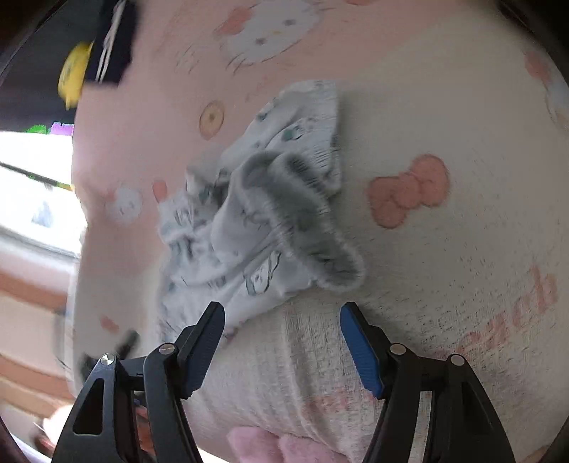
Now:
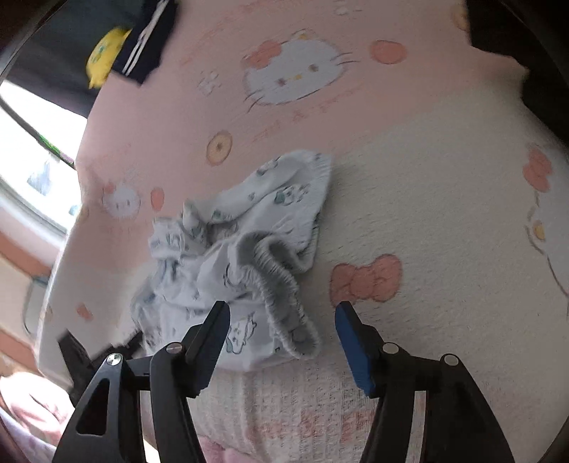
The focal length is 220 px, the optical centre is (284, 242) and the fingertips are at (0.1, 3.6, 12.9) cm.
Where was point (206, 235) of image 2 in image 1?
[217, 199]
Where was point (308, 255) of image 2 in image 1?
[334, 177]
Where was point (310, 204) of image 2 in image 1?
[324, 129]
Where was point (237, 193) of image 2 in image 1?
[241, 146]
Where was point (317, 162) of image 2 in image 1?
[320, 87]
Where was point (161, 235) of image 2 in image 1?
[169, 215]
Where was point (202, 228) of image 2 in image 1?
[211, 192]
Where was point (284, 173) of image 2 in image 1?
[286, 112]
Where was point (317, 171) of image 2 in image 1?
[322, 96]
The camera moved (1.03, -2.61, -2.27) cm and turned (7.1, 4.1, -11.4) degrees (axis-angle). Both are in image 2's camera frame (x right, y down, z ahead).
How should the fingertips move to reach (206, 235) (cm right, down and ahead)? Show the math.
In image 1: (217, 199)
Lens distortion: too large to triangulate
Depth: about 26.1 cm
Right of the camera: about -9.7 cm
Down from the camera: about -0.9 cm
From the fingertips = (right, down, depth) - fingertips = (-9.7, -0.9, 26.1) - (0.1, 3.6, 12.9) = (-9.8, -4.5, 13.2) cm
Between the fingers? no
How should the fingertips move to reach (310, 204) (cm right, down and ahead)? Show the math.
In image 1: (324, 129)
Lens distortion: too large to triangulate
Depth: about 19.5 cm
Right of the camera: about 2.4 cm
Down from the camera: about -3.5 cm
From the fingertips = (right, down, depth) - fingertips = (2.4, -3.5, 19.5) - (0.1, 3.6, 12.9) = (2.3, -7.1, 6.6) cm
Between the fingers? no
